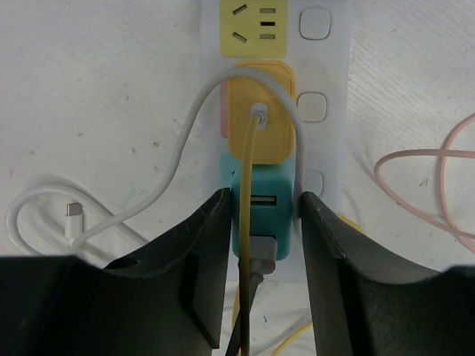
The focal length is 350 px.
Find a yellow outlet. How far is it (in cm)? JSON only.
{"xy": [252, 12], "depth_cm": 17.5}
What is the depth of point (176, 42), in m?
0.209
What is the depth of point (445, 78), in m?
0.205
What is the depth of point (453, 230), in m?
0.209
